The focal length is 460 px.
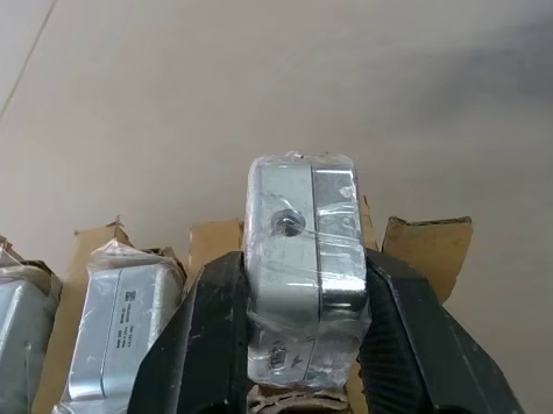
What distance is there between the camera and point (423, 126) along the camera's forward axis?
0.224 m

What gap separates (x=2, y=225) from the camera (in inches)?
8.42

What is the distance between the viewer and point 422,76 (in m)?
0.249

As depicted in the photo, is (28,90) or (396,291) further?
(28,90)

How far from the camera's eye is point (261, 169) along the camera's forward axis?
97 millimetres

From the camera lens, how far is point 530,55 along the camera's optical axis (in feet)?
0.823

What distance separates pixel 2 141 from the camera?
0.845ft

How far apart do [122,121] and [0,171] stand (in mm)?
71

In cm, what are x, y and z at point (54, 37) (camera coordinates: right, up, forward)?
(-16.3, 12.4, 33.2)

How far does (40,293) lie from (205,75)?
0.562ft

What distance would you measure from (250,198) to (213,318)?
3.2 centimetres

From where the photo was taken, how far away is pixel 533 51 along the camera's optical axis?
25.2cm

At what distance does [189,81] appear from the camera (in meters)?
0.270

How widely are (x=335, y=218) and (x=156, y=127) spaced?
18.1cm

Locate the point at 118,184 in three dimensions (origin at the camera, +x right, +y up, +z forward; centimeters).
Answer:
(-7.7, 1.1, 22.1)

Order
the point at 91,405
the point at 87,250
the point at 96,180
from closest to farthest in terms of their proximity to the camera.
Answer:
1. the point at 91,405
2. the point at 87,250
3. the point at 96,180

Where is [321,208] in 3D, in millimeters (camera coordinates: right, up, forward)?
(9, 0, 89)

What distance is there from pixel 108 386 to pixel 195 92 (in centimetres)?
18.8

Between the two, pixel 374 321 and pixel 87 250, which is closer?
pixel 374 321

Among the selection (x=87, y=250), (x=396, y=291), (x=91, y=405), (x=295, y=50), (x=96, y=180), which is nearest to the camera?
(x=396, y=291)

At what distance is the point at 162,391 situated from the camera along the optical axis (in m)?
0.060

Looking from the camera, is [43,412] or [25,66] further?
[25,66]
